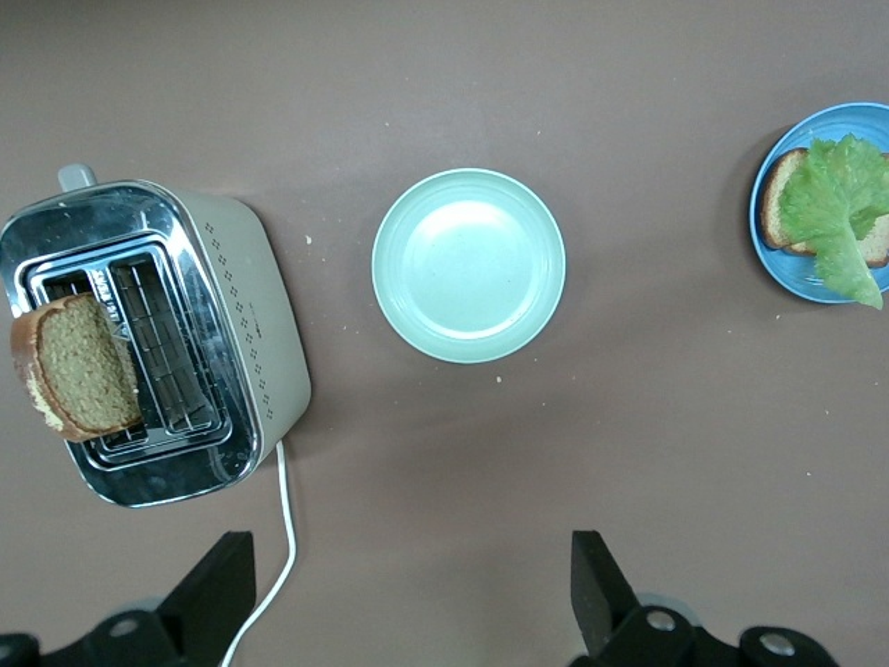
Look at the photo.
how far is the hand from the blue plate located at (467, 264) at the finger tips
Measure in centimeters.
43 centimeters.
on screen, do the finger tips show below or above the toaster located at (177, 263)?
Below.
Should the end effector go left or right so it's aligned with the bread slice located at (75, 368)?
Left.
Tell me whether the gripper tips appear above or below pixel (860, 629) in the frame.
Above.
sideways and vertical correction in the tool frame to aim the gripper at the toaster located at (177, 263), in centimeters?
19 centimeters to the left, 10 centimeters up.
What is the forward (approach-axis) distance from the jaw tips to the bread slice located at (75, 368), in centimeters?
22 centimeters.
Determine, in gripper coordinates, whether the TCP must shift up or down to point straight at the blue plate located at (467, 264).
Up.
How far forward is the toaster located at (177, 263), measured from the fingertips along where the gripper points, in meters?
0.24 meters.
